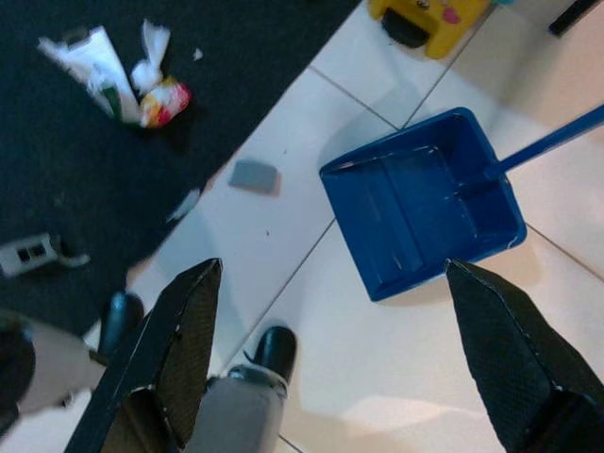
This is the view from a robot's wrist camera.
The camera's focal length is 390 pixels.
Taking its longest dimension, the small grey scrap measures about 91 mm.
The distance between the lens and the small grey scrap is 730 mm.
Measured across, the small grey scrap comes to 60 mm.
